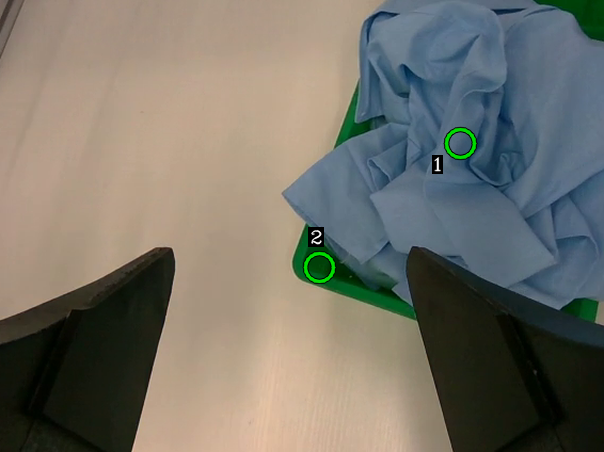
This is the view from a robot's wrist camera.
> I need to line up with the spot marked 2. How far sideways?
For the spot marked 2: 0.029 m right.
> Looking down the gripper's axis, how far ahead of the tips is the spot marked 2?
About 0.140 m, forward only.
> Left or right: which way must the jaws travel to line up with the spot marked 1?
That's right.
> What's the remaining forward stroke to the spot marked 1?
The spot marked 1: 0.166 m.
